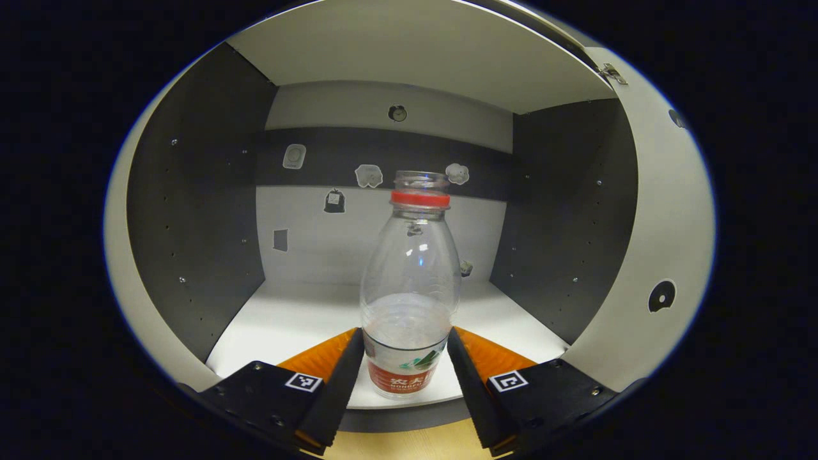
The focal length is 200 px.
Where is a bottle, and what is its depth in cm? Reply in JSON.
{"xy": [410, 282], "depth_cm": 9.6}
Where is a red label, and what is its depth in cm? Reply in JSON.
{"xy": [393, 382], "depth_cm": 11.9}
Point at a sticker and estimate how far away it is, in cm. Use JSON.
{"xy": [455, 170], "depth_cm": 34.1}
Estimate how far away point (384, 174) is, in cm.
31.8
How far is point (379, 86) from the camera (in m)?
0.26
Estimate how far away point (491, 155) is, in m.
0.35
